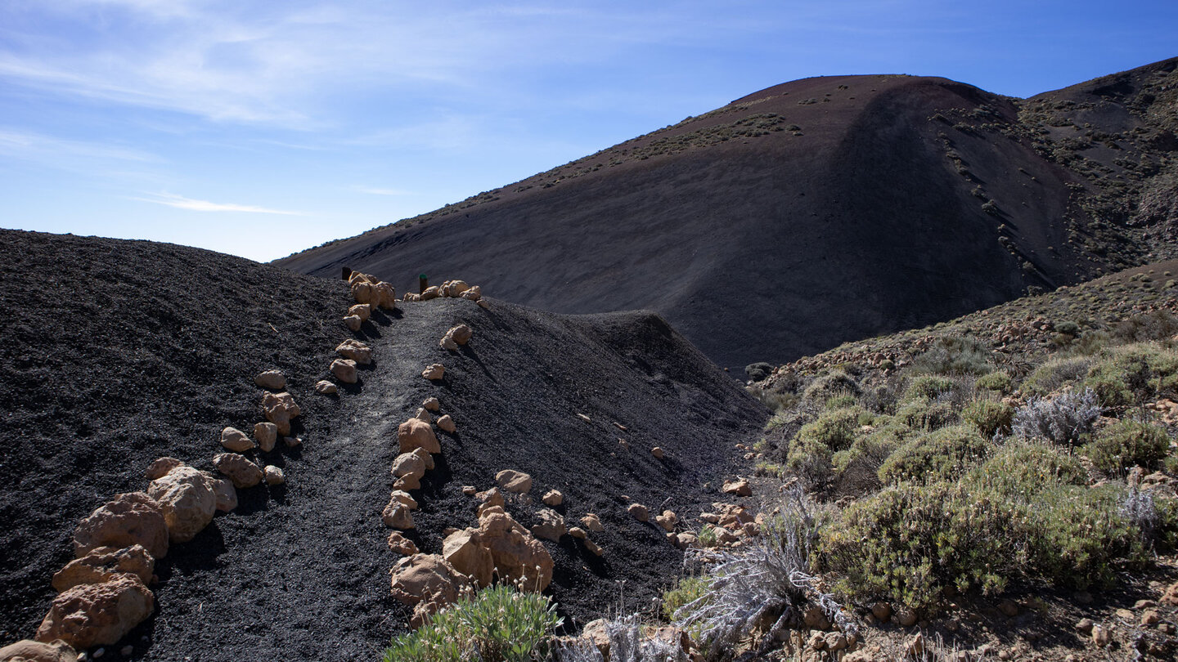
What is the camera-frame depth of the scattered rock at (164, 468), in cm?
402.7
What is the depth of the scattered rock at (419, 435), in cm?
506.2
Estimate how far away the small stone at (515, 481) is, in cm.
528.5
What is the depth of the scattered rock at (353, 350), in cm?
650.8
